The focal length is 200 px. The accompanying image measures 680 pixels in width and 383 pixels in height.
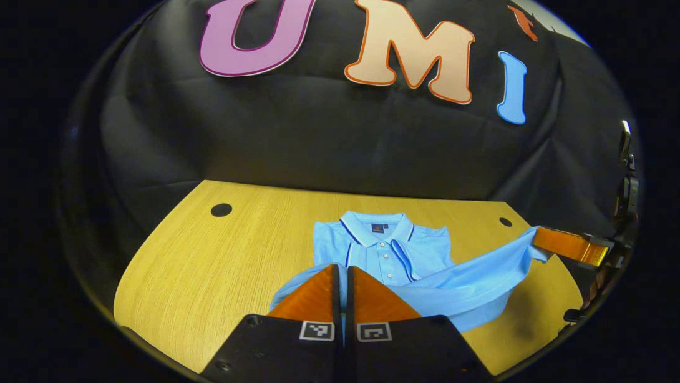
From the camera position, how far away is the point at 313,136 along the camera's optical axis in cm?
42.6

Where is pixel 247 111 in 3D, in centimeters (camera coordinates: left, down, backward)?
(20.6, -19.9, -37.5)

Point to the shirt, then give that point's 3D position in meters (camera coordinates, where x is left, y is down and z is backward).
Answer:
[385,252], at (-0.083, 0.128, -0.346)

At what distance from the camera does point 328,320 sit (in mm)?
76

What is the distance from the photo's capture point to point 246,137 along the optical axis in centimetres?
41.6

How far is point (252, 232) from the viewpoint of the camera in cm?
36.4

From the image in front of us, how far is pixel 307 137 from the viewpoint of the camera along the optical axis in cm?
42.7

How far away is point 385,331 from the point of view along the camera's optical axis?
0.06 m

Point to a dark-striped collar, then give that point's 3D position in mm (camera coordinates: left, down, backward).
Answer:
(376, 225), at (-78, 84, -418)

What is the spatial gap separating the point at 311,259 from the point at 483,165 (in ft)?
1.81

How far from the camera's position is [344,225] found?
1.322 ft

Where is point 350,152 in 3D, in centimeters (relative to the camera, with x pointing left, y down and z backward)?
(-2.4, -10.4, -45.4)

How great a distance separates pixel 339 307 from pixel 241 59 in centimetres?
47.5

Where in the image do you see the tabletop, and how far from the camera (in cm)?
(210, 270), 26.2 cm

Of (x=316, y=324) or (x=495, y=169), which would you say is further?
(x=495, y=169)

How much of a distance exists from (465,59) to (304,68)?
383 millimetres

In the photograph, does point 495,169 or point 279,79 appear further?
point 495,169

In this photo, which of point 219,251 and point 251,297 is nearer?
point 251,297

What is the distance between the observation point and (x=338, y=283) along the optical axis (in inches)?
4.54

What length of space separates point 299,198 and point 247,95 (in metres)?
0.30
